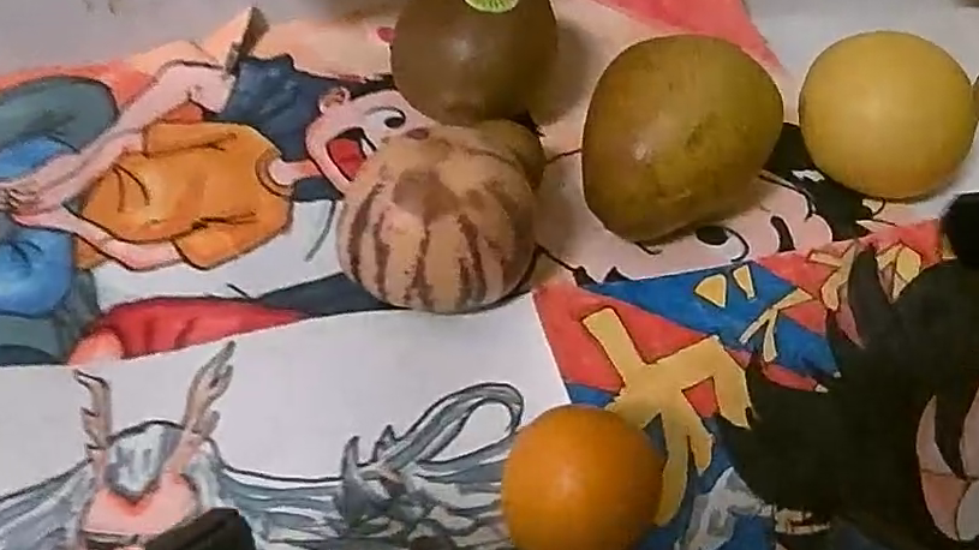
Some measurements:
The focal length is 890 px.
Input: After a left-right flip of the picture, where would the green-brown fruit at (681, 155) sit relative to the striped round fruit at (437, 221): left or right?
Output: Left.
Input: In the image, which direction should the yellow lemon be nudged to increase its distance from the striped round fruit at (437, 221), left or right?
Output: Right.
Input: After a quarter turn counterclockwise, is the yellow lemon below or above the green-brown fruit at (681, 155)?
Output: Above.
